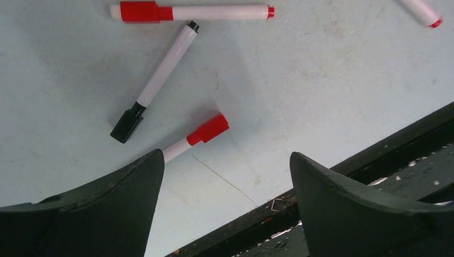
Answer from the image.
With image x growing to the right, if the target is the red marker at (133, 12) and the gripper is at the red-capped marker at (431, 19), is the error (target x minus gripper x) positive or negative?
negative

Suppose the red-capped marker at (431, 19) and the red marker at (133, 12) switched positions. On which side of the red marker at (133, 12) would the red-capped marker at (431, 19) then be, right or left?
left

